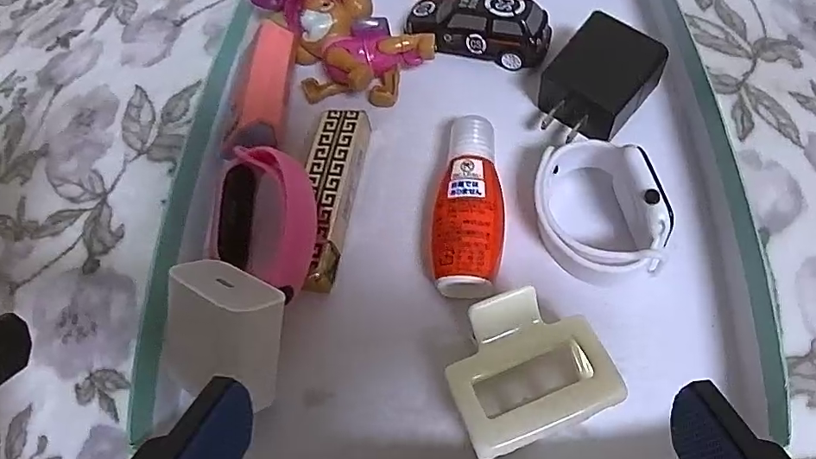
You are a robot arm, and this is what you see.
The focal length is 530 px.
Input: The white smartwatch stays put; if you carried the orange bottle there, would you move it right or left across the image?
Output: right
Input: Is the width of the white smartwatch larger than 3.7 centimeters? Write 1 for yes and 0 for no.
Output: 1
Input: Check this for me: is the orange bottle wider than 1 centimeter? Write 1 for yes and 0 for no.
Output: 1
